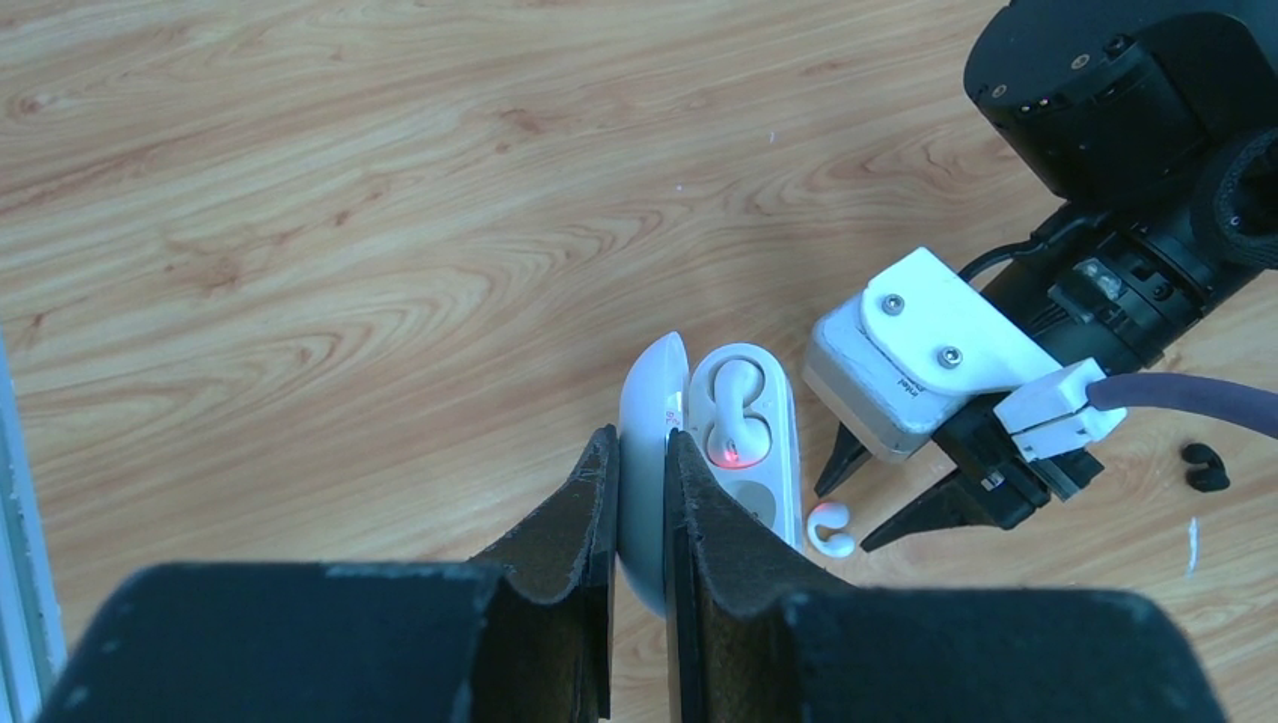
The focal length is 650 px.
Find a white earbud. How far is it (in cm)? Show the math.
Pixel: (739, 443)
Edges: (735, 467), (748, 362)
Size in pixels = √((748 − 735)² + (467 − 362)²) = 106 px
Real size ≈ 2.6 cm
Distance = focal length × real size / size in pixels = 650 × 2.6 / 106 = 15.9 cm
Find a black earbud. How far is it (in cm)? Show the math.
Pixel: (1209, 478)
Edges: (1196, 443), (1212, 492)
Size in pixels = √((1212 − 1196)² + (492 − 443)²) = 52 px
Real size ≈ 2.7 cm
Distance = focal length × real size / size in pixels = 650 × 2.7 / 52 = 33.8 cm
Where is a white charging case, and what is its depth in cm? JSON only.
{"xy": [668, 402], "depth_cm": 14.4}
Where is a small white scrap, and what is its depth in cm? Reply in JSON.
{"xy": [1191, 565], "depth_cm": 35.1}
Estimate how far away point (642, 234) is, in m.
0.37
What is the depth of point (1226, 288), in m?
0.20
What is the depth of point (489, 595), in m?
0.04
